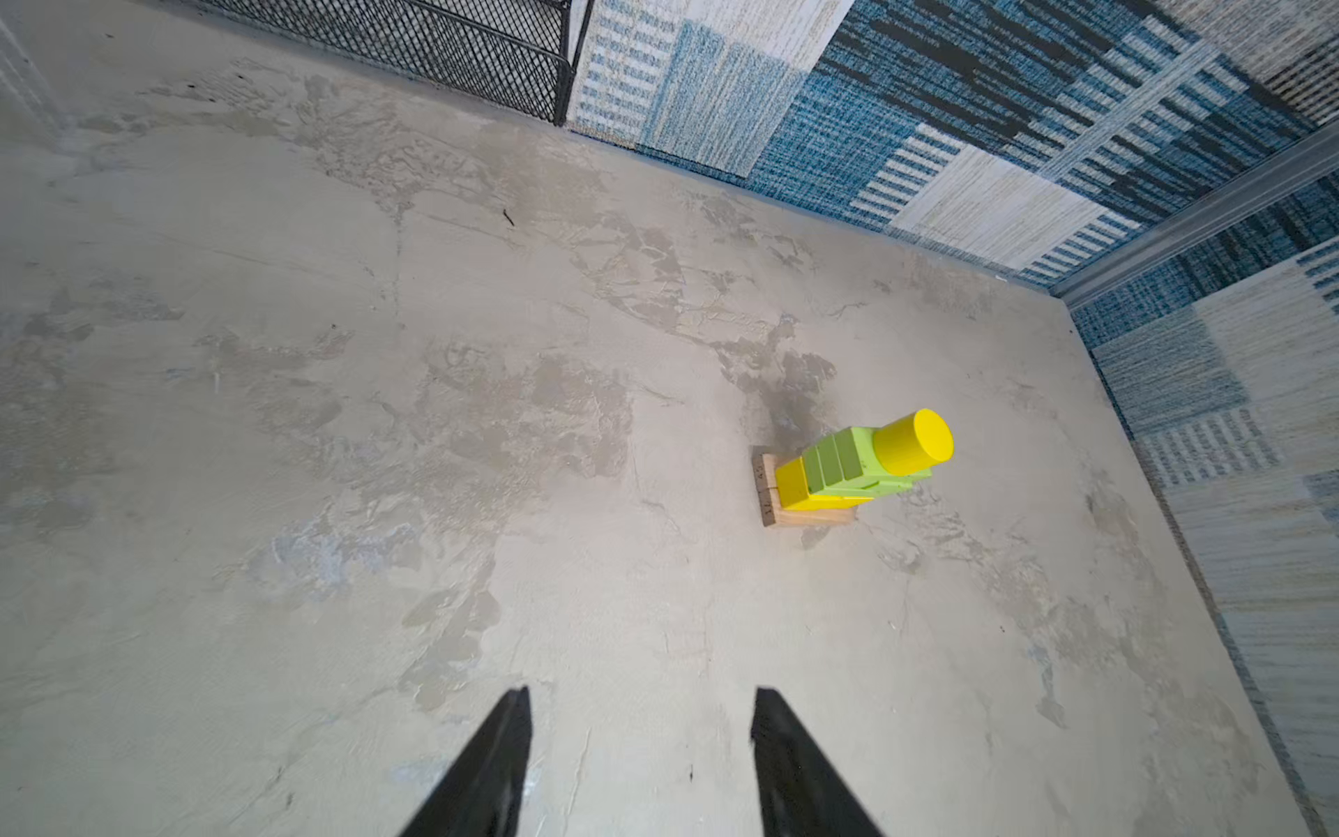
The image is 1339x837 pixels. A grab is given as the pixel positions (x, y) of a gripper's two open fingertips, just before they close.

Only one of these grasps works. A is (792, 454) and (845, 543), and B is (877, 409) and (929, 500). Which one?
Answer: B

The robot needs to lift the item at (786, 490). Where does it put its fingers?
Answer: [[873, 404], [898, 506]]

